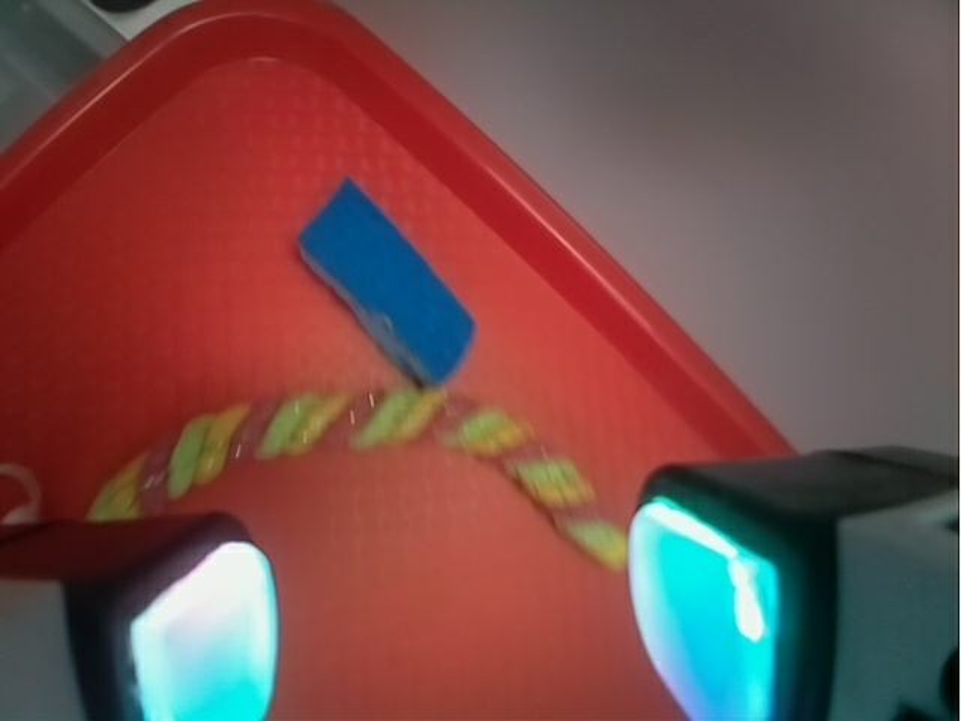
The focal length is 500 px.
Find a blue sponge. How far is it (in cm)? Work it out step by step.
Pixel: (352, 244)
Edges: (322, 211), (456, 365)
Size in the image = sqrt((456 - 322)^2 + (365 - 211)^2) = 204 px
Real size ≈ 6.9 cm
Distance = focal length * real size / size in the image = 500 * 6.9 / 204 = 16.9 cm
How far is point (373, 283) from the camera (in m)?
0.166
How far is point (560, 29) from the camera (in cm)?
20.7
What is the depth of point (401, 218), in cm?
18.4
